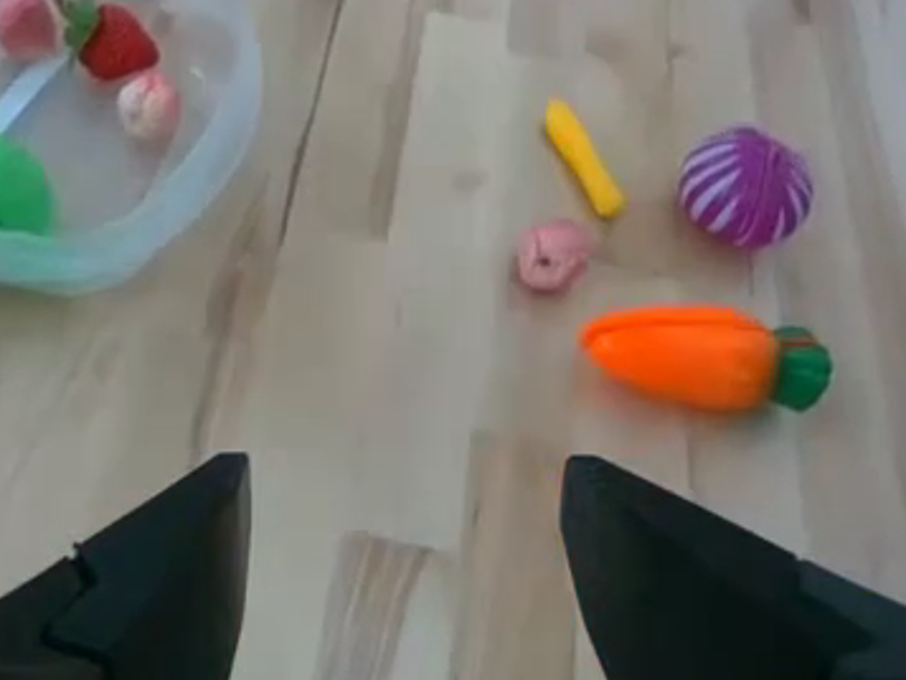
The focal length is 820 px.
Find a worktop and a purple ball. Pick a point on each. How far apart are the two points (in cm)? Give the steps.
Worktop: at (379, 440), depth ~ 30.7 cm
Purple ball: at (747, 186), depth ~ 34.6 cm
Gap in the image plane ~ 18.8 cm
Depth gap = 34.6 - 30.7 = 3.9 cm
Straight-line distance = sqrt(gap in the image plane**2 + depth gap**2) = sqrt(18.8**2 + 3.9**2) = 19.2 cm
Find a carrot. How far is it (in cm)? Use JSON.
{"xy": [706, 359], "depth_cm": 30.5}
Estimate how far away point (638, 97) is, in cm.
41.4
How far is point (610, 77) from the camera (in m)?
0.419
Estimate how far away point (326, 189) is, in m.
0.360
